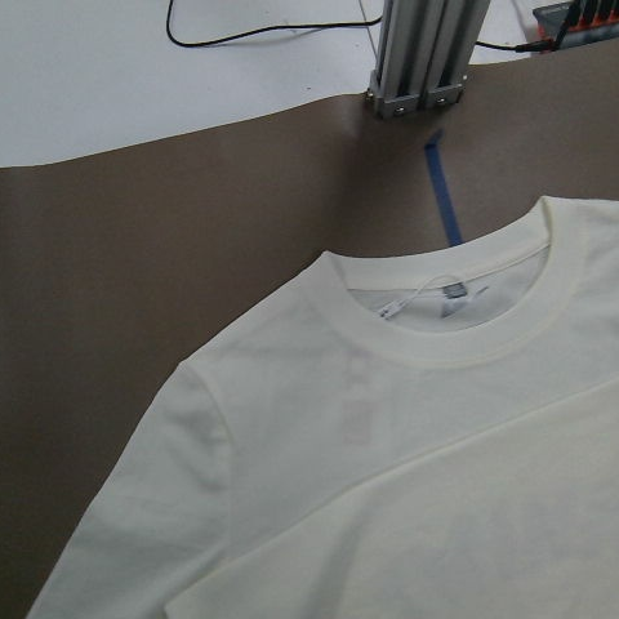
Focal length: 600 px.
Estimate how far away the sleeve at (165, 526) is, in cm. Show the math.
True span ~ 9.5 cm
Edges: (102, 489), (219, 559)
Span in pixels = sqrt((219 - 102)**2 + (559 - 489)**2) = 136 px
Depth = focal length * true span / span in pixels = 600 * 9.5 / 136 = 41.9 cm
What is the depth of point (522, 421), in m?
0.403
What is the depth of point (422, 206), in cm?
45.4
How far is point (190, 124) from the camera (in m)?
0.618
